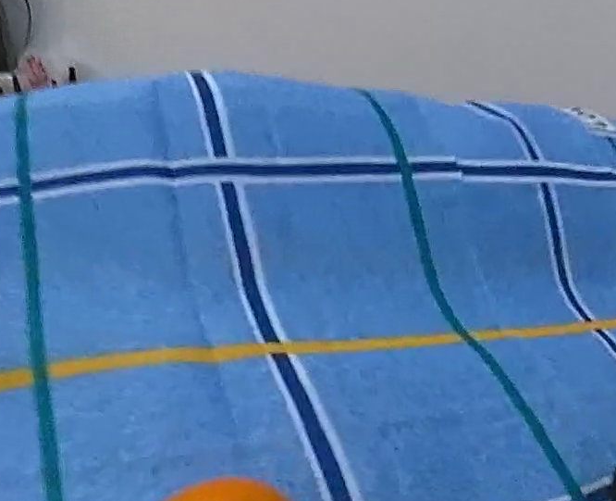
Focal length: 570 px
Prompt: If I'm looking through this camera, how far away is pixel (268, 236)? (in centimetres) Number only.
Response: 21.8

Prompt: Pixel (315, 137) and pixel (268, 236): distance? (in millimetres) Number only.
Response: 52

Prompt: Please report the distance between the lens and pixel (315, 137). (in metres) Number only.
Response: 0.239

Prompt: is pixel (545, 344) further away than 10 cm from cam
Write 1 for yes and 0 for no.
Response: 1

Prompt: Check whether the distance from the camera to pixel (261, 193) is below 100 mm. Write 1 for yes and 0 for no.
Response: 0

